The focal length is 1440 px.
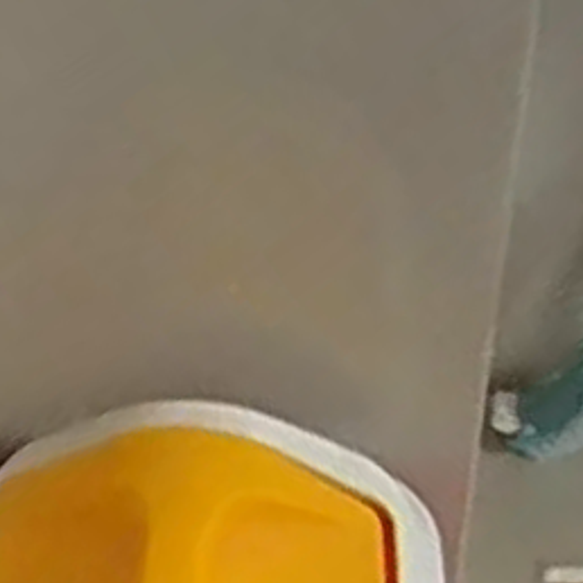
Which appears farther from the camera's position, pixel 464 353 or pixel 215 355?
pixel 215 355

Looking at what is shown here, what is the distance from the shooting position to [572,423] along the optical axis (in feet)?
3.312

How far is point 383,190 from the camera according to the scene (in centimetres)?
63.8

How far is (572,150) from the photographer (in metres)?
0.941

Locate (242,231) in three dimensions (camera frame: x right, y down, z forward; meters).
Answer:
(-0.024, -0.029, 0.699)

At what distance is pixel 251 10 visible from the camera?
2.043 feet

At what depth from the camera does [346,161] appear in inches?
25.16

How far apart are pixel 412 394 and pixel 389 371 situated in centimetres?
1.5

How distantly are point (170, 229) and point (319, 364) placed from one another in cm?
10.0

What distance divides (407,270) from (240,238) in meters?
0.090

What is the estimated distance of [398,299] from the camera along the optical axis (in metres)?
0.671

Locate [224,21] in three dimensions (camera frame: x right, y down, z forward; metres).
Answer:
(-0.030, -0.120, 0.636)

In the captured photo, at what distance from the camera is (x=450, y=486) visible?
2.379ft

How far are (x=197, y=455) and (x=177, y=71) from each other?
0.181 meters

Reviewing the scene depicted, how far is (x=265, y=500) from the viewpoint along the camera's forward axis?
0.615 m

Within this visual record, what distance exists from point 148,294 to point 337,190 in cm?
13.9

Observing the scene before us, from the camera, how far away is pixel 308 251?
2.250ft

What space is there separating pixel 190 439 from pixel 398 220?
0.135m

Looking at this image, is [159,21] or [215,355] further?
[215,355]

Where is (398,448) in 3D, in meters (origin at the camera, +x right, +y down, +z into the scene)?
(0.054, 0.078, 0.729)

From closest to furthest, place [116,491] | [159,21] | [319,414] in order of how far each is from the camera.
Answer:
[116,491] < [159,21] < [319,414]

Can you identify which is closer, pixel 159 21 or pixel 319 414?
pixel 159 21

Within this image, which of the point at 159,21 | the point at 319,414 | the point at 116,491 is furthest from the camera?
the point at 319,414
